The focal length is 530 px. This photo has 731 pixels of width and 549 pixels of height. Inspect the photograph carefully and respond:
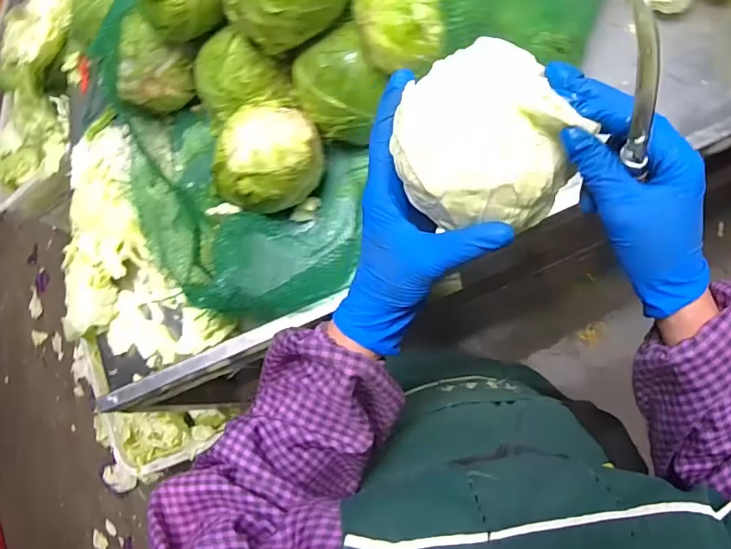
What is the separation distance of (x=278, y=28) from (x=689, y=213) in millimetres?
466

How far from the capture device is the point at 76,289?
0.71m

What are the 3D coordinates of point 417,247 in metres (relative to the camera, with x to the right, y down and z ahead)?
(0.033, -0.017, 0.337)

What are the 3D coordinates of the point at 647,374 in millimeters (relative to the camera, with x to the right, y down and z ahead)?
(179, 68, 302)

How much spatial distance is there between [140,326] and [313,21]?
47.7cm

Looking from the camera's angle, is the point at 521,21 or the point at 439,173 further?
the point at 521,21

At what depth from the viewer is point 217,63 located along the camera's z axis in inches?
24.16

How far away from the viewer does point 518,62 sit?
0.949 ft

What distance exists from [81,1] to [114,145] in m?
0.28

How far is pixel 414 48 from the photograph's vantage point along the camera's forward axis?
464 mm

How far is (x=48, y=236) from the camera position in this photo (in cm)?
172.5

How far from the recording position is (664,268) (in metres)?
0.27

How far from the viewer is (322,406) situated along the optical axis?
0.38 m

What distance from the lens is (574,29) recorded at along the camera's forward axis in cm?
52.9

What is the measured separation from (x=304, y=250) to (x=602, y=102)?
1.436 feet

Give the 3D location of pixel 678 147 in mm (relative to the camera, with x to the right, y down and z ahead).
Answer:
(168, -69, 245)

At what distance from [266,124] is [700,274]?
47.5 centimetres

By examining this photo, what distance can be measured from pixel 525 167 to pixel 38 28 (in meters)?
1.04

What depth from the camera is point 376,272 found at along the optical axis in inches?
14.05
